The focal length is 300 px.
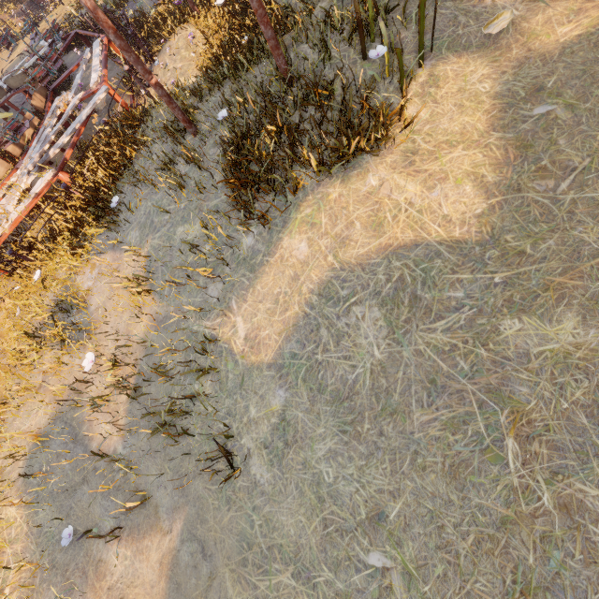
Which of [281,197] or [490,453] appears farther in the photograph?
[281,197]

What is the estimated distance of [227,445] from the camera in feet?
12.3

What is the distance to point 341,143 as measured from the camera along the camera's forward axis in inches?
167

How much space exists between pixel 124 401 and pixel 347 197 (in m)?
4.78

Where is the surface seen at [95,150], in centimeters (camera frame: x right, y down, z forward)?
(-520, -382, 766)

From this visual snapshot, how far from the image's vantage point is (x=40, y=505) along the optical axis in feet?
15.8

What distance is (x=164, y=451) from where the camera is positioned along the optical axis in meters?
4.25

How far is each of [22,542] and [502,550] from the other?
258 inches

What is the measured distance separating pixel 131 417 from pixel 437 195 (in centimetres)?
548

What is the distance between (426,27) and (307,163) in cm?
276

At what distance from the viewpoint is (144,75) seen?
4.88 metres

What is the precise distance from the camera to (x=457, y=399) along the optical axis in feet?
9.18

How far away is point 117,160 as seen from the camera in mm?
6559

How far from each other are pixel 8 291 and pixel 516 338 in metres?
10.6

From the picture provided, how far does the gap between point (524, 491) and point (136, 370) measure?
5.29 meters

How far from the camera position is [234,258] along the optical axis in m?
4.53

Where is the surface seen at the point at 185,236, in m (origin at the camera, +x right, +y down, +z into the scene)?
(-1.96, -1.09, 5.17)

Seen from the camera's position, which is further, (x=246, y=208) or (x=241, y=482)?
(x=246, y=208)

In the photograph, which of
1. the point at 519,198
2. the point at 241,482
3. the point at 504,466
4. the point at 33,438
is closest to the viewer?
the point at 504,466

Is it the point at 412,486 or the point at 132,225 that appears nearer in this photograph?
the point at 412,486

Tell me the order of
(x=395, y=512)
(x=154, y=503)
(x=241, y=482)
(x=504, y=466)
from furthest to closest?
1. (x=154, y=503)
2. (x=241, y=482)
3. (x=395, y=512)
4. (x=504, y=466)

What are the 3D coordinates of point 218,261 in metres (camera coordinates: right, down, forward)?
(-1.26, -0.59, 4.66)

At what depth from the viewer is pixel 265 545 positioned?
3.15 meters
